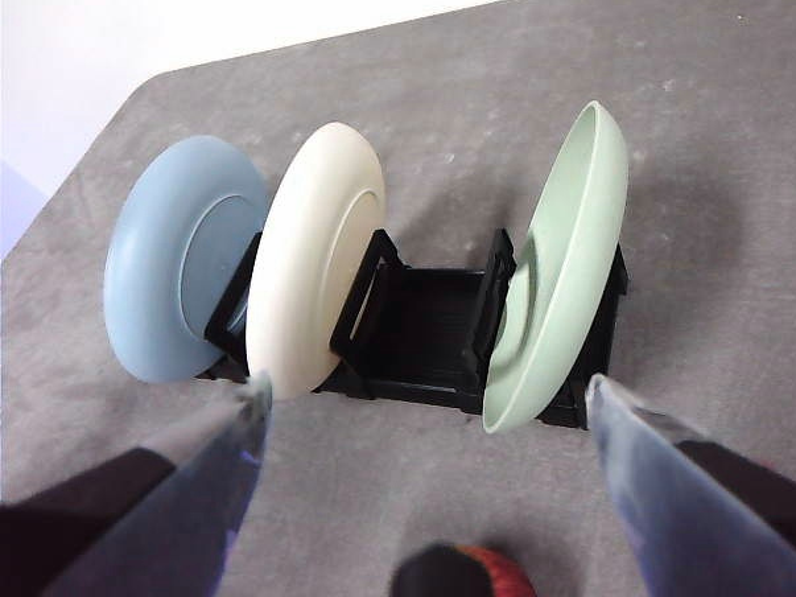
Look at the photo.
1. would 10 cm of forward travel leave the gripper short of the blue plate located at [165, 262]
yep
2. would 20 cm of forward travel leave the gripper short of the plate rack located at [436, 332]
yep
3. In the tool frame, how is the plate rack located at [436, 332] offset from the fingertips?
right: 3 mm / down: 138 mm / forward: 309 mm
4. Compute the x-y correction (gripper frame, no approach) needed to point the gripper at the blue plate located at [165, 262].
left: 186 mm / down: 68 mm
